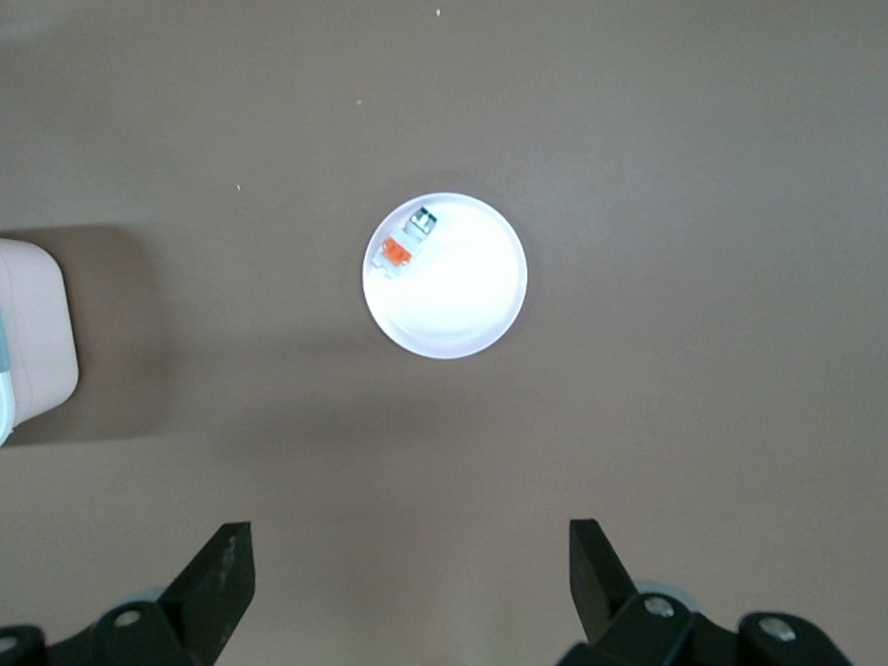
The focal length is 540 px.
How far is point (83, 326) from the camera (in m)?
0.64
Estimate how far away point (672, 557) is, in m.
0.66
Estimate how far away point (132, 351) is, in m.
0.64
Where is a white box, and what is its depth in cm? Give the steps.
Pixel: (38, 357)
Endpoints: (39, 249), (39, 412)
Apparent span = 412 − 249 = 163 px
True span ≈ 18.3 cm
Depth = focal length × true span / apparent span = 540 × 18.3 / 163 = 60.6 cm
